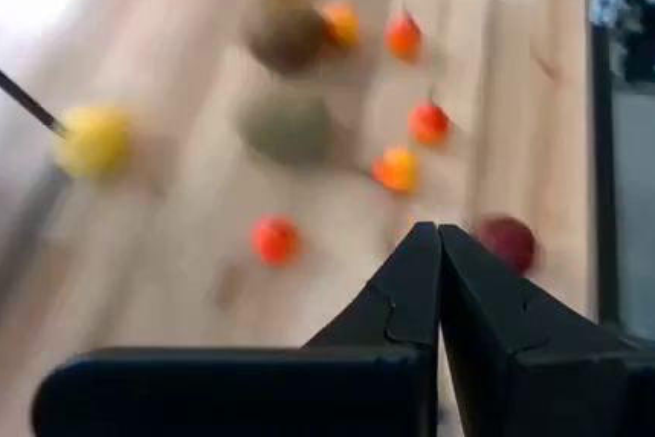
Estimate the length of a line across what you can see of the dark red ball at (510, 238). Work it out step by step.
Actual size ≈ 4.5 cm
Edges: (483, 217), (536, 260)
Size in the image = √((536 - 483)² + (260 - 217)²) = 68 px
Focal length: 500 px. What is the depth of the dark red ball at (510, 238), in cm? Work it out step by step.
Depth = focal length · actual size / size in the image = 500 · 4.5 / 68 = 33.1 cm
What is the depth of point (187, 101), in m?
0.414
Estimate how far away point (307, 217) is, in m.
0.369
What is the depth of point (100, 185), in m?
0.377
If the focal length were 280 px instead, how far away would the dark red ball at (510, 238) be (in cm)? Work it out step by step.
Depth = focal length · actual size / size in the image = 280 · 4.5 / 68 = 18.5 cm
